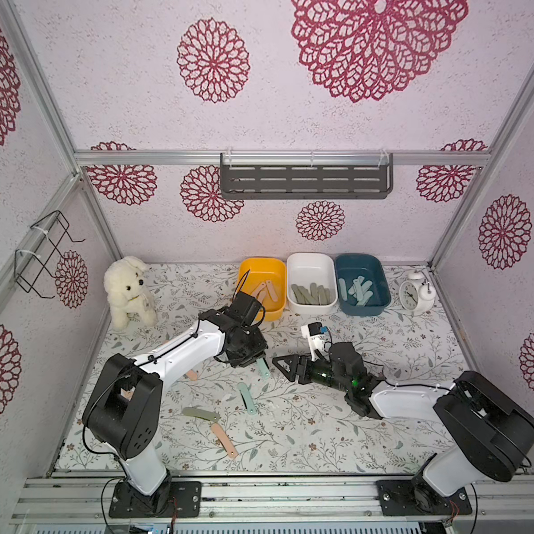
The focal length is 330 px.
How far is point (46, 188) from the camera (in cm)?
86.0
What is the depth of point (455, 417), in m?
0.472
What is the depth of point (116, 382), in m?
0.506
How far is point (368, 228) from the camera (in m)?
1.173
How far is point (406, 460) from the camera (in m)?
0.813
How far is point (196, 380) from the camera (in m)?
0.944
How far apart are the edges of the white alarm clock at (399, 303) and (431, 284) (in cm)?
13.5
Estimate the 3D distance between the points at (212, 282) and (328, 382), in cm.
59.4
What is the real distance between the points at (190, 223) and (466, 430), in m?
0.972
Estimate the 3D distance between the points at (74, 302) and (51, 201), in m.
0.292
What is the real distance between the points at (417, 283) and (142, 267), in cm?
84.7
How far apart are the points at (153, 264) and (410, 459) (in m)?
1.029
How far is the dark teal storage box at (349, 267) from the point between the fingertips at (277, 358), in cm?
50.6
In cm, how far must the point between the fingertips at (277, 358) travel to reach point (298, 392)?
14.2
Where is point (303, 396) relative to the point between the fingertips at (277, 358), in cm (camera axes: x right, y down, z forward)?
7.3, 11.6, 6.2
